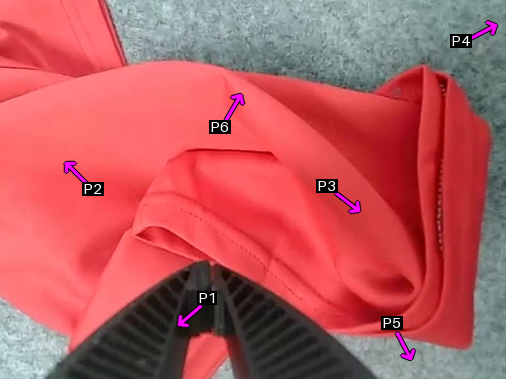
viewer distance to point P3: 6.6 in.
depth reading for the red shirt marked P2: 7.9 in.
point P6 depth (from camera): 6.8 in.
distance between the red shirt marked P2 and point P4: 7.8 in.
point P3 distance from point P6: 2.4 in.
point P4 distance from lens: 8.3 in.
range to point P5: 9.3 in.
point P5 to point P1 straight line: 6.6 in.
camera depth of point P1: 4.3 in.
